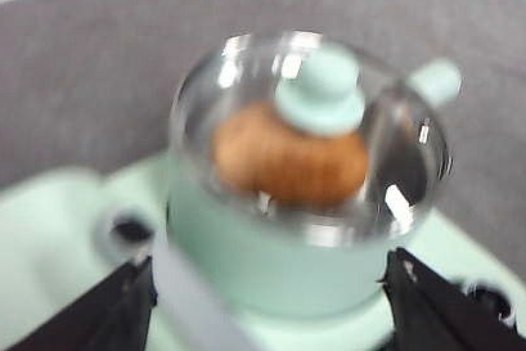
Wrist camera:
Operator: I'm aiming for the lid at x=323, y=93: left or right from here?
Robot: right
Operator: Does the ray from the fingers go within 40 millimeters of the pot at x=275, y=264? Answer yes or no.
Robot: no
Operator: I need the approach-axis distance from the fingertips to the lid at x=323, y=93. A rough figure will do.
Robot: ~181 millimeters
Operator: If the jaws kept going straight ahead, would they pass within 30 millimeters of the orange-brown potato at x=286, y=157? Answer yes or no.
Robot: no
Operator: How far in front of the end effector tip, along its axis, is the pot at x=275, y=264? A rough figure will do.
Robot: ~148 millimeters
